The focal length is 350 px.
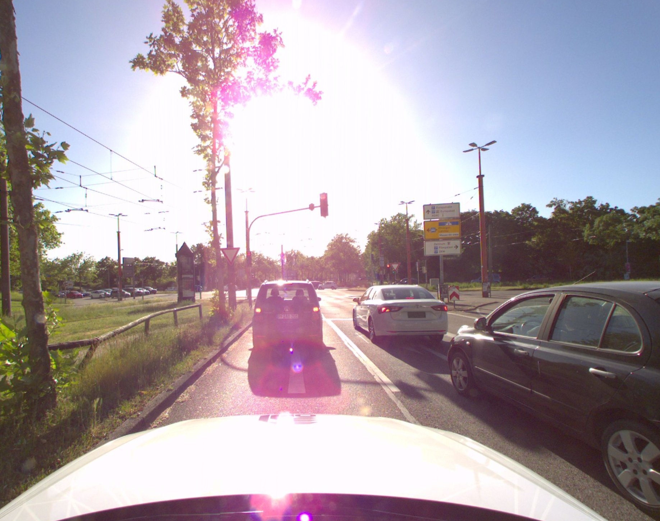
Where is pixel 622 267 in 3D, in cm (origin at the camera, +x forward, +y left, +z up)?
(6248, -4557, -144)

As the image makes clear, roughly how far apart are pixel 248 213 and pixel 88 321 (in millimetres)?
26462

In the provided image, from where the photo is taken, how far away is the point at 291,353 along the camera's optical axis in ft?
24.3

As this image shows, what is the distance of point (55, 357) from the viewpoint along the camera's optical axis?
3.43m

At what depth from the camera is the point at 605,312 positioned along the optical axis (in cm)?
307

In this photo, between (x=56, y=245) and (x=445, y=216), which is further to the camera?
(x=56, y=245)

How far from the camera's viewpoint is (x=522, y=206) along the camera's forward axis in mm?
74032

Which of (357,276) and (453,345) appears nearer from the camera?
(453,345)

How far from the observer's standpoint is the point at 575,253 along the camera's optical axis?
211 feet

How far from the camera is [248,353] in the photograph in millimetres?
7529

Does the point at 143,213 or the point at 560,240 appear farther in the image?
the point at 560,240

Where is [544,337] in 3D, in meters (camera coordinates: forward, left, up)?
(3.55, -1.97, -0.73)

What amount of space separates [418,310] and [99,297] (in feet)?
219

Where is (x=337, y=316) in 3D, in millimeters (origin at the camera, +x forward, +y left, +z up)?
(16261, -224, -2566)

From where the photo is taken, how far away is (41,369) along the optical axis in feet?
10.6

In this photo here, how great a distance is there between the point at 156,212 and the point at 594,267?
69.5 meters

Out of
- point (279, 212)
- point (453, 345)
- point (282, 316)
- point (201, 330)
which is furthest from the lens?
point (279, 212)

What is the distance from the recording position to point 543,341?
3502 mm

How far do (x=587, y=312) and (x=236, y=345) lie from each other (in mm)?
6906

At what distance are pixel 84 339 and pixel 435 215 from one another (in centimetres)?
2163

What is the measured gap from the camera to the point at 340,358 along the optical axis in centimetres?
700

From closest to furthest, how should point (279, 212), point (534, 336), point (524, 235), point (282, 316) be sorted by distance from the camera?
point (534, 336) → point (282, 316) → point (279, 212) → point (524, 235)

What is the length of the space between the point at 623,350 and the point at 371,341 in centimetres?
659
